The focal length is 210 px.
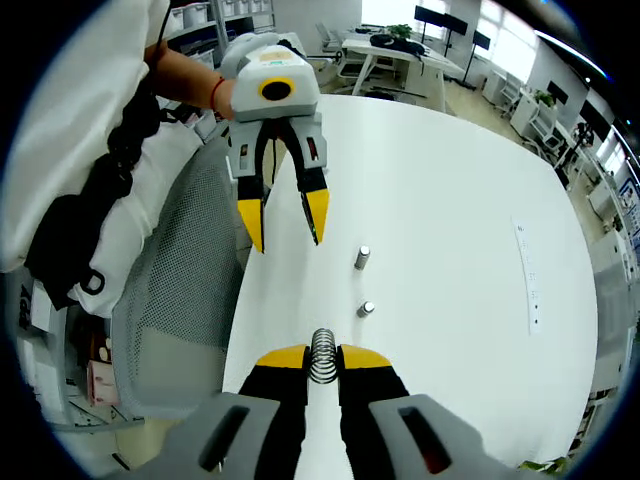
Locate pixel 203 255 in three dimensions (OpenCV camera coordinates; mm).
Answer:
(-199, 13, 309)

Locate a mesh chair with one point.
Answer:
(180,299)

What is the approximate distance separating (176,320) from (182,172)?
22.5 cm

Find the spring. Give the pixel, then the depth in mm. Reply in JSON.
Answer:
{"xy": [322, 357], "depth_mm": 106}

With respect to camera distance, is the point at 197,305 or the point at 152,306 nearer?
the point at 152,306

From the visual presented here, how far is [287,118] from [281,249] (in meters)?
0.221

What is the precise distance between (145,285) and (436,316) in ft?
1.446

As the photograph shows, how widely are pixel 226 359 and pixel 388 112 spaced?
75.8cm

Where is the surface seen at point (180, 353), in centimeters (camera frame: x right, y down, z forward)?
(-20.8, 15.3, 22.5)

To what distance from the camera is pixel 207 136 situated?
1.530 meters

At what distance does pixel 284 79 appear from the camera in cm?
11.9

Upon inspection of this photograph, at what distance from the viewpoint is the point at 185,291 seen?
27.1 centimetres

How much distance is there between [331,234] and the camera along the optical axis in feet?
1.186

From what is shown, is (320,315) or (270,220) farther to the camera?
(270,220)

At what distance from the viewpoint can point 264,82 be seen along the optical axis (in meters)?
0.118

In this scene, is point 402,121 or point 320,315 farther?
point 402,121

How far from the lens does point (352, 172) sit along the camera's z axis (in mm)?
426

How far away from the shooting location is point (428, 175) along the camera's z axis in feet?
1.387

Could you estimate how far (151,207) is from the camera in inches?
7.03
